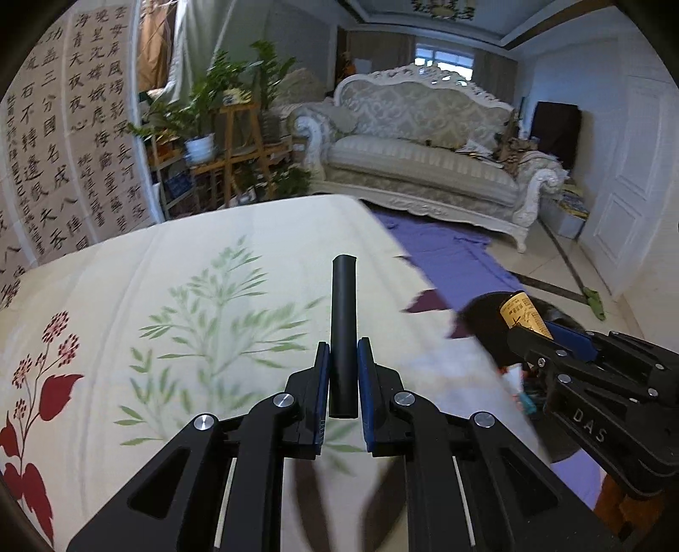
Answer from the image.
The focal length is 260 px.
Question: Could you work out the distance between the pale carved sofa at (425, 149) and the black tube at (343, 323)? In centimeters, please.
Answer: Approx. 165.1 centimetres

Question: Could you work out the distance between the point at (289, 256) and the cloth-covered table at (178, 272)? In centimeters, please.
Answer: Approx. 13.1 centimetres

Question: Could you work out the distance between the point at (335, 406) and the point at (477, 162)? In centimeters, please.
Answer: Approx. 173.8 centimetres

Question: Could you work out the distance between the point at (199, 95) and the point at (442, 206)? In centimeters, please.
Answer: Approx. 155.0 centimetres

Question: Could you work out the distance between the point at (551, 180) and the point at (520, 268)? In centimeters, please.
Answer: Approx. 63.6 centimetres

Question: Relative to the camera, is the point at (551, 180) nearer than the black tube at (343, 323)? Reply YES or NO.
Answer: NO

